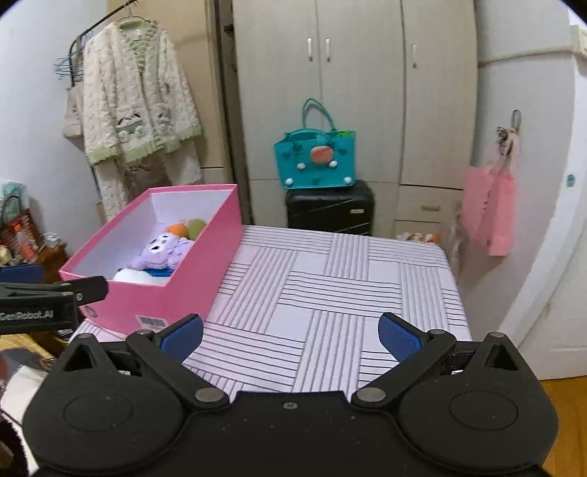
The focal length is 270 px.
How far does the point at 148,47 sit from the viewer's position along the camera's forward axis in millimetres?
806

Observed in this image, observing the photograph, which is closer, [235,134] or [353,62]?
[353,62]

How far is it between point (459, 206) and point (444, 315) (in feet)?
3.503

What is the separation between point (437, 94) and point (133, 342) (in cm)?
127.2

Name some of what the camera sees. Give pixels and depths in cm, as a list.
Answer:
- purple plush (161,251): 39.5 cm
- box (191,278): 32.0 cm

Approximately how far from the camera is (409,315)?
35.7 centimetres

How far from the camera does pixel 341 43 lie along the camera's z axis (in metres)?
0.842

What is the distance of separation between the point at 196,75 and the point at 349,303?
4.254 ft

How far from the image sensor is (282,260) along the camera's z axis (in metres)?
0.479

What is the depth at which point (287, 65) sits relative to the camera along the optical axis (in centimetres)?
93.2

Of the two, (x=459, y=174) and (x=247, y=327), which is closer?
(x=247, y=327)

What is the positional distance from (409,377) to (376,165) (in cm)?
120.4

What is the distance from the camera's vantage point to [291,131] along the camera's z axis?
1099mm

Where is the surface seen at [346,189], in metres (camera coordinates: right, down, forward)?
(0.226, -0.261, 1.047)

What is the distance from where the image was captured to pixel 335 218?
105.3 centimetres

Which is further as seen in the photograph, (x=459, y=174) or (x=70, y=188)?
(x=70, y=188)

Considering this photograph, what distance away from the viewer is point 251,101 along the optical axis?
104.3cm

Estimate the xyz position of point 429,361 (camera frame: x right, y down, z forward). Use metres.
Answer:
(0.039, 0.030, 0.066)
